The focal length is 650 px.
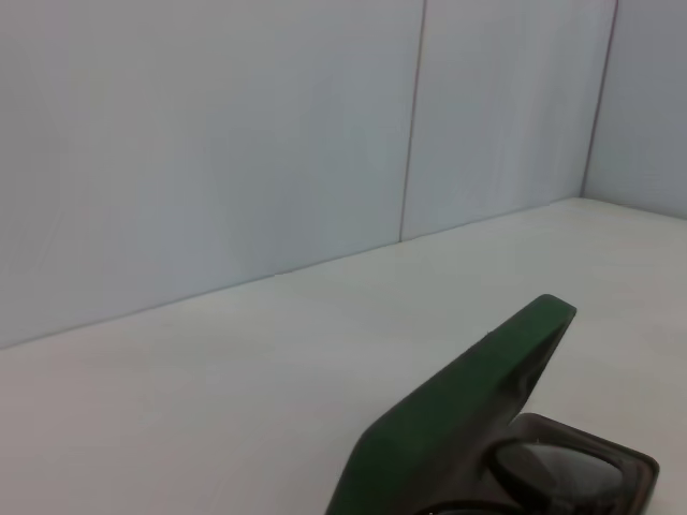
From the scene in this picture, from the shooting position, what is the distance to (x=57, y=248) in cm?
38.6

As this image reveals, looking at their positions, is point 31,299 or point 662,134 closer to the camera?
point 31,299

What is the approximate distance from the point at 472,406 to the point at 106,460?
0.173m

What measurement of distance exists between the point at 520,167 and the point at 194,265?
1.444ft

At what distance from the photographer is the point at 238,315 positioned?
0.448 m

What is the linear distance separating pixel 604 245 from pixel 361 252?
27.1cm

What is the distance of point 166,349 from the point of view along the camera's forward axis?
0.396m

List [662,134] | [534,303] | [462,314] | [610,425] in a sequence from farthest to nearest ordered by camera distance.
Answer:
[662,134] → [462,314] → [610,425] → [534,303]

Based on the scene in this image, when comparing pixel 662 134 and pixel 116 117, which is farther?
pixel 662 134

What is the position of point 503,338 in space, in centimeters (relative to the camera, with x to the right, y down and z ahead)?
(6.4, 3.0, 25.2)

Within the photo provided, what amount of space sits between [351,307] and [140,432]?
0.653ft

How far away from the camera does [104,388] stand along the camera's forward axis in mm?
349

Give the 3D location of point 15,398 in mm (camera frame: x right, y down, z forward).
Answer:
(-163, 70, 335)

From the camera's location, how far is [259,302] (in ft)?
1.557

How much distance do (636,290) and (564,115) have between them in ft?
1.013

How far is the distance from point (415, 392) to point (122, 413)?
0.600 ft

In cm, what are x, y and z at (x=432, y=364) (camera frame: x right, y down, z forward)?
(5.9, 6.4, 40.1)

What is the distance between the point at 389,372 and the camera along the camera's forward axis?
38.7 cm

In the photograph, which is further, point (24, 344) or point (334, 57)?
point (334, 57)

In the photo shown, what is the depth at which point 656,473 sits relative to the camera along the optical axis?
293mm

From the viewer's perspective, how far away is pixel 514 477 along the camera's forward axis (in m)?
0.277

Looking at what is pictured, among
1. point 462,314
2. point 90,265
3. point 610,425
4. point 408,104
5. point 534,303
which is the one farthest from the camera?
point 408,104

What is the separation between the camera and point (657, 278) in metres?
0.590
